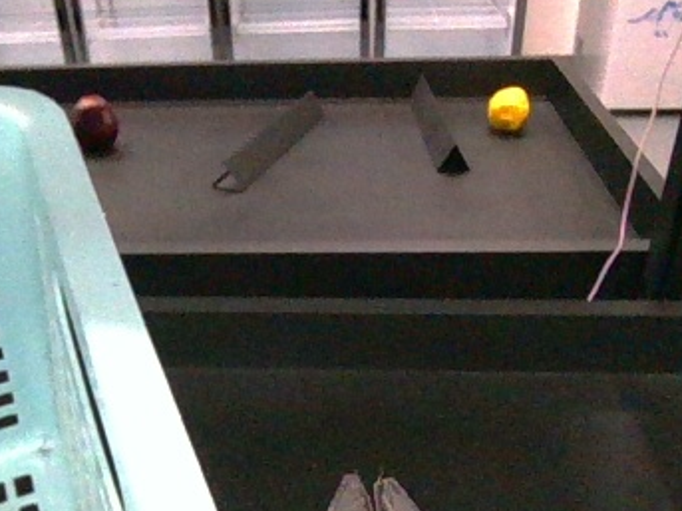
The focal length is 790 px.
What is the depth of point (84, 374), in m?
0.230
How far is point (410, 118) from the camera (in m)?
1.405
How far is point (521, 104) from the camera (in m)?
1.290
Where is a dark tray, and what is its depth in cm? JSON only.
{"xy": [673, 500], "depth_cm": 64.4}
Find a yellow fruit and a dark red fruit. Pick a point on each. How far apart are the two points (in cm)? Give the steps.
Yellow fruit: pixel (510, 106), depth ~ 128.9 cm
Dark red fruit: pixel (94, 122), depth ~ 126.6 cm
Offset across the image ~ 67.2 cm
Depth offset = 128.9 - 126.6 = 2.3 cm
Straight-line distance = sqrt(offset across the image**2 + depth offset**2) = sqrt(67.2**2 + 2.3**2) = 67.2 cm
